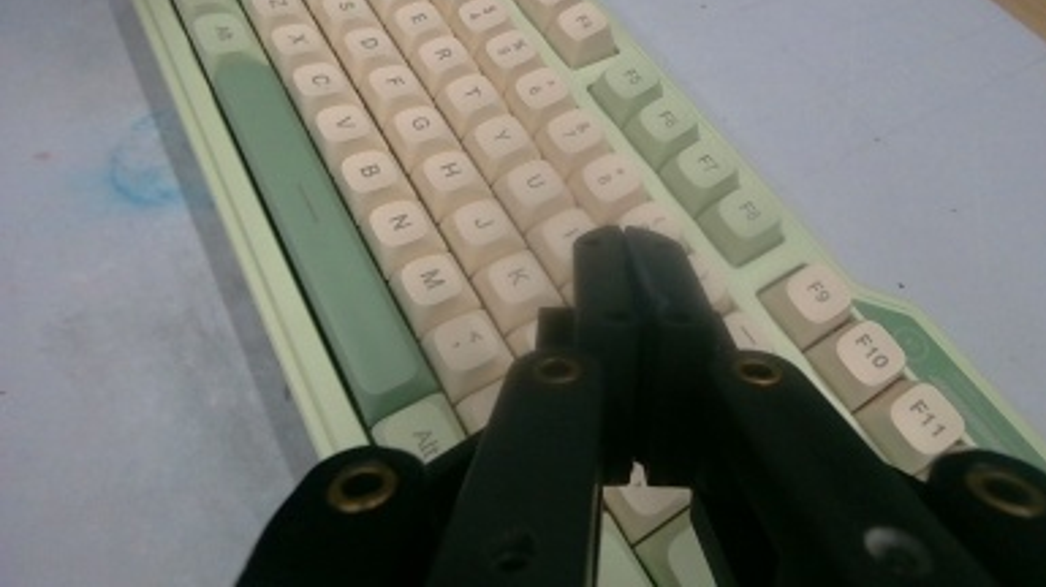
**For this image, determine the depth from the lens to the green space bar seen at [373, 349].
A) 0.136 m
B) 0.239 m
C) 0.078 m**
A

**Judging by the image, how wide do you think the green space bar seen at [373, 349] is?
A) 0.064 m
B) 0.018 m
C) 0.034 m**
B

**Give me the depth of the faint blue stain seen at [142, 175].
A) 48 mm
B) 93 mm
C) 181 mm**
C

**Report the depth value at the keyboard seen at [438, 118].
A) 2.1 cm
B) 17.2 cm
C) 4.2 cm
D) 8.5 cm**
B

